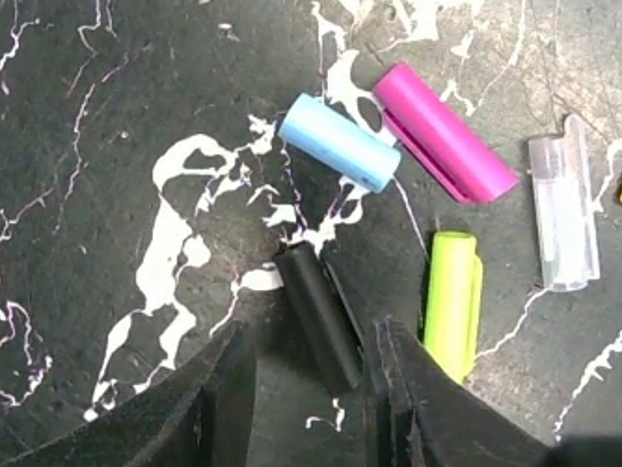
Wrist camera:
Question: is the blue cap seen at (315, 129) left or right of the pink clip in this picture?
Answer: left

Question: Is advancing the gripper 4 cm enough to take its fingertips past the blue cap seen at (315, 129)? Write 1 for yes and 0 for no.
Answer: 0

